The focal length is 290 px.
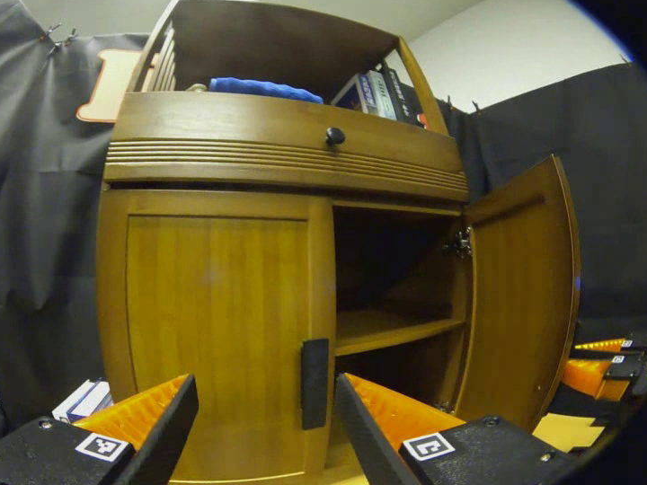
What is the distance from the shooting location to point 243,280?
0.291 meters

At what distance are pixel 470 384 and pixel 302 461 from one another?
317 mm

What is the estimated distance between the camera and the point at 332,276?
1.099 ft

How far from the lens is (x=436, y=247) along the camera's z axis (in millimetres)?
529

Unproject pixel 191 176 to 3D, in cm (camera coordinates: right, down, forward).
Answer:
(-13.7, -8.1, 27.4)

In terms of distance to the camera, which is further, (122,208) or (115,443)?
(122,208)

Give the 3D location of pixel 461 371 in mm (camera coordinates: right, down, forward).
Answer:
(265, 259, 434)

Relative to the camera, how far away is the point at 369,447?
85 mm

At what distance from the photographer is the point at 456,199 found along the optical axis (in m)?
0.442

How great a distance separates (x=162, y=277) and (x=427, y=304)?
485 mm

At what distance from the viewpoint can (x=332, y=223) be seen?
0.345 metres

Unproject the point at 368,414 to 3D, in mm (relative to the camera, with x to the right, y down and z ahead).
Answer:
(24, 85, 105)

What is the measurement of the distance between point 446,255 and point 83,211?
2.554 feet

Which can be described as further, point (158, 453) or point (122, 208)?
point (122, 208)

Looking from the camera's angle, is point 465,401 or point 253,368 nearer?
point 253,368

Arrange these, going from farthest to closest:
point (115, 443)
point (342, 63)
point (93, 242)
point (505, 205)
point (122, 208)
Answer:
point (342, 63), point (93, 242), point (505, 205), point (122, 208), point (115, 443)

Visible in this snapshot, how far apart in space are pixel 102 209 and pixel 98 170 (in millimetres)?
434

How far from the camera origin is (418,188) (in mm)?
406

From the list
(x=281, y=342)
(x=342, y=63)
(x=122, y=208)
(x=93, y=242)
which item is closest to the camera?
(x=122, y=208)

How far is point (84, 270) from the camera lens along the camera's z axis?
47.5 centimetres

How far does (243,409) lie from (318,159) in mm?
352

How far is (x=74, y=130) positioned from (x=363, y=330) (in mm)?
834

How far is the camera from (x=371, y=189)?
370mm
